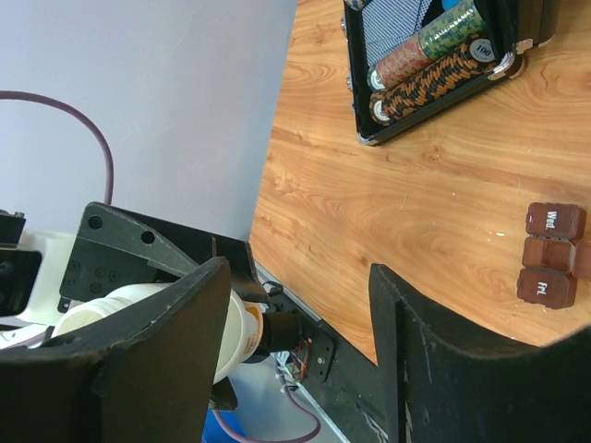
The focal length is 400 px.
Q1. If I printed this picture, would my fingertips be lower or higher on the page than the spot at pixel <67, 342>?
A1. In the picture, the fingertips appear higher than the spot at pixel <67, 342>.

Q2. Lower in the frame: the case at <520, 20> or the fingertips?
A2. The fingertips are lower in the frame.

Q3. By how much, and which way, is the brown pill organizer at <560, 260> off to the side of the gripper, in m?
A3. From here, 0.207 m to the right.

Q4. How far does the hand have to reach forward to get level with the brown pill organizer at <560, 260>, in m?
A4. 0.099 m forward.

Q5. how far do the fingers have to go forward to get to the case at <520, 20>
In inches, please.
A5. Around 9.0 in forward.

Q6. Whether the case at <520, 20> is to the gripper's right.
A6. yes

